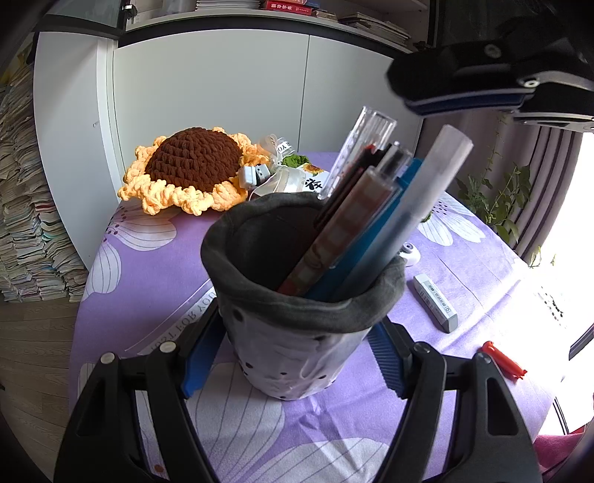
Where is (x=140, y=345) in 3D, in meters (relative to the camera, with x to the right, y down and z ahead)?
(-0.116, 0.075, 0.125)

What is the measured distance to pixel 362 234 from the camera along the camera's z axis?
0.227 ft

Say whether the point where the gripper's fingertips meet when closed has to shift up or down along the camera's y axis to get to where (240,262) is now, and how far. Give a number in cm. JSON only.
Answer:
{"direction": "up", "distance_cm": 2.6}

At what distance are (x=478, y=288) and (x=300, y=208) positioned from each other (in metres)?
0.237

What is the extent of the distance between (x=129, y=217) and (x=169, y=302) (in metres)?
0.162

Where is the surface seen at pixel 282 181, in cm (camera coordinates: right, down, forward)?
(-1.5, -5.7, 20.8)

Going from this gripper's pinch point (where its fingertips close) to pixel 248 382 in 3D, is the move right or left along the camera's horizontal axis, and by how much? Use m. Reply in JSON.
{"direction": "left", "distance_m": 0.031}

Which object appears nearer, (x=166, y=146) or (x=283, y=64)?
(x=166, y=146)

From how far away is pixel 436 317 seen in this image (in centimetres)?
16.8

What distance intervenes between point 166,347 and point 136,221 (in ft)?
0.765

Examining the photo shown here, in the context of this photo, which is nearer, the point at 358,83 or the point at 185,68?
the point at 185,68

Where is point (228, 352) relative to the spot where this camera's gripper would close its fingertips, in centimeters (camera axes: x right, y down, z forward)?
(-4.7, 3.9, 0.5)

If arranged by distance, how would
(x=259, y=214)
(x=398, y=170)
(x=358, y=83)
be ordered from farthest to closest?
(x=358, y=83), (x=259, y=214), (x=398, y=170)

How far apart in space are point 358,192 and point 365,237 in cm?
1.5

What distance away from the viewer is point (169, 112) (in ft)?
1.452

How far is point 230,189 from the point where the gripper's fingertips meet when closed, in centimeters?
16.3

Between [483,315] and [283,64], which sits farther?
[283,64]

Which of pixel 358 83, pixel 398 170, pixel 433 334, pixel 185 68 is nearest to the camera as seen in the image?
pixel 398 170

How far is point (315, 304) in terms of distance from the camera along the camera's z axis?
0.056 m

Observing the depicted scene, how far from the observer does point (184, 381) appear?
0.061 m

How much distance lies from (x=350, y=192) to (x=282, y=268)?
0.199 ft

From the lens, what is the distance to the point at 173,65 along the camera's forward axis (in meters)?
0.364

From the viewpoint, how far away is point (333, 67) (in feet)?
1.691

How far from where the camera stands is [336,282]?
79 millimetres

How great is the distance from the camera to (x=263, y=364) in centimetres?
8.0

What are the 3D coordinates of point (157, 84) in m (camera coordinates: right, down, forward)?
(-0.347, -0.390, 0.380)

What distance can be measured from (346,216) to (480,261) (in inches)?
11.45
